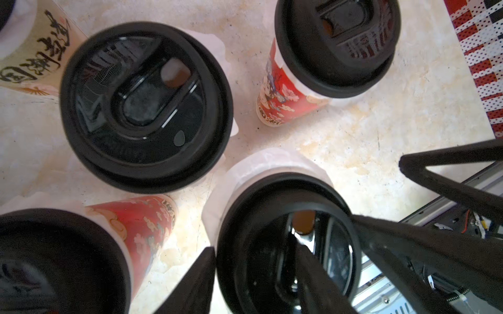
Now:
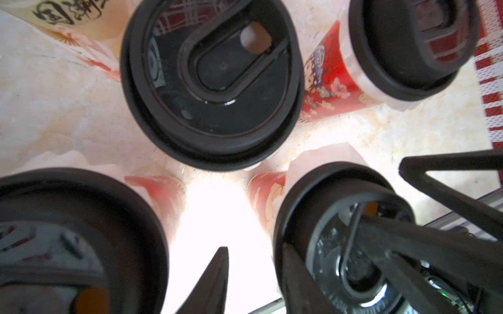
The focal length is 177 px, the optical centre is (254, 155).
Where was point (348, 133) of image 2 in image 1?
[329, 126]
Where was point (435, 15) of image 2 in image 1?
[355, 13]
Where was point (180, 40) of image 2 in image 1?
[104, 88]
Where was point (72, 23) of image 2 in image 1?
[35, 78]
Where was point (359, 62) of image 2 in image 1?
[291, 70]
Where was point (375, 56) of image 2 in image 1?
[303, 62]
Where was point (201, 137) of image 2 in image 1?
[131, 168]
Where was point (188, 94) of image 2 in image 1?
[115, 133]
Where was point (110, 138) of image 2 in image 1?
hidden
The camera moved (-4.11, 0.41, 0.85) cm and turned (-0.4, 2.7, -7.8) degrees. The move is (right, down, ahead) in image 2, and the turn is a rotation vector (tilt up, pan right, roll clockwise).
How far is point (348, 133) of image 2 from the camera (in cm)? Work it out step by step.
Match in image 1: (329, 126)
Lens distortion: small
Without the rotation = (329, 126) rotated by (0.4, -2.7, 7.8) degrees = (323, 135)
Parallax in x = 323 - 348 = -25 px
Pixels from centre = 323 - 254 = 69 px
Depth = (focal length · move right - pixels from centre · move ahead) / parallax = (177 · (-4.11) - 69 · 0.85) / (-25) = (-727.47 - 58.65) / (-25) = -786.12 / (-25) = 31.4 cm
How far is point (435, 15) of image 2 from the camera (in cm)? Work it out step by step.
Match in image 1: (355, 13)
Lens distortion: small, but non-square pixels can throw off triangulation
Estimated depth ≈ 10.6 cm
